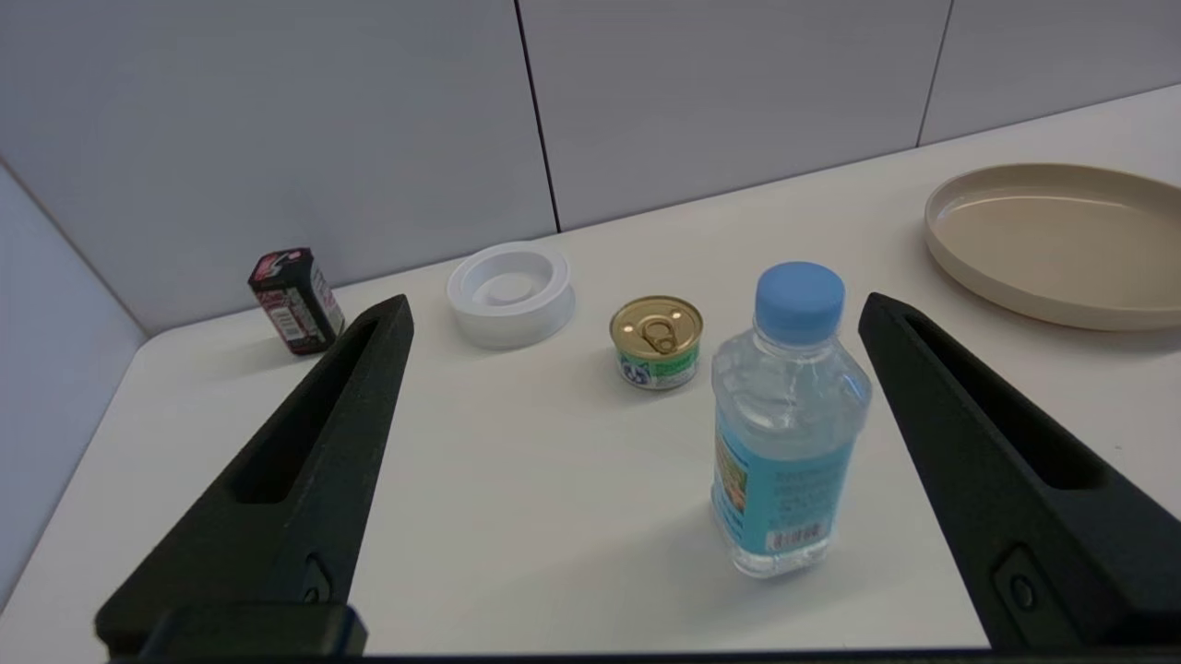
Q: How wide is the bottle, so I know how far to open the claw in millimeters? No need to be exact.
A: Around 61 millimeters.
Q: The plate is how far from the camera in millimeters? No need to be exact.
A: Around 500 millimeters.
